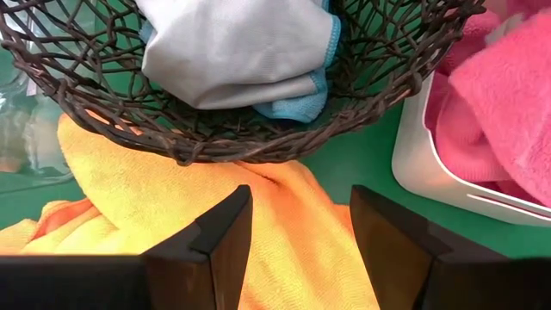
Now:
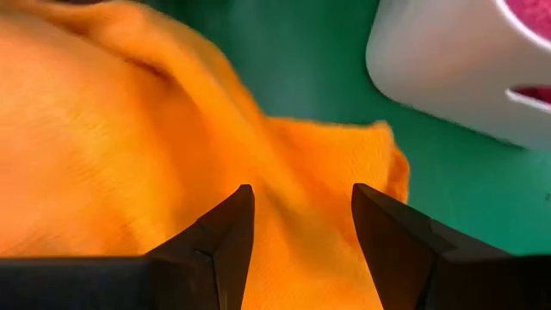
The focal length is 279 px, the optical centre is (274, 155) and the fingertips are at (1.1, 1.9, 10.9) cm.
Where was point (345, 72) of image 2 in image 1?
[379, 174]
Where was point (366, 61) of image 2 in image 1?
[391, 167]
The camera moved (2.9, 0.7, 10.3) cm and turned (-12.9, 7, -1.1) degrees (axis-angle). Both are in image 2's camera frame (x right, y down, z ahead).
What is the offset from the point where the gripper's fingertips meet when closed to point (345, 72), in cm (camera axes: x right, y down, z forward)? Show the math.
Match in image 1: (379, 174)
Lens distortion: small
Without the rotation = (379, 174) rotated by (12.9, -7, 1.1) degrees = (342, 113)
Parallax in y = 113 - 72 = 41 px
Pixels from centre = 113 - 155 = -42 px
Depth = (focal length · move down - pixels from centre · move ahead) / parallax = (279 · 0.7 - (-42) · 10.3) / 41 = (195.3 - (-432.6)) / 41 = 627.9 / 41 = 15.3 cm
Right of the camera = (x - centre x) · depth / focal length = (345 - 274) · 15.3 / 279 = 3.9 cm
Down from the camera = (y - centre y) · depth / focal length = (72 - 155) · 15.3 / 279 = -4.6 cm
From the fingertips = (right, down, depth) - fingertips = (3.9, -4.6, 15.3) - (1.1, 1.9, 10.9) = (2.8, -6.5, 4.4) cm
If I closed now, would that point be between the fingertips? no
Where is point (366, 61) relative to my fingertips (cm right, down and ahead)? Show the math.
Match in image 1: (391, 167)
Lens distortion: small
Without the rotation = (391, 167) rotated by (12.9, -7, 1.1) degrees = (354, 106)
Parallax in y = 106 - 61 = 45 px
Pixels from centre = 106 - 155 = -49 px
Depth = (focal length · move down - pixels from centre · move ahead) / parallax = (279 · 0.7 - (-49) · 10.3) / 45 = (195.3 - (-504.7)) / 45 = 700 / 45 = 15.6 cm
Right of the camera = (x - centre x) · depth / focal length = (366 - 274) · 15.6 / 279 = 5.1 cm
Down from the camera = (y - centre y) · depth / focal length = (61 - 155) · 15.6 / 279 = -5.3 cm
From the fingertips = (right, down, depth) - fingertips = (5.1, -5.3, 15.6) - (1.1, 1.9, 10.9) = (4.0, -7.2, 4.7) cm
If I closed now, would that point be between the fingertips? no
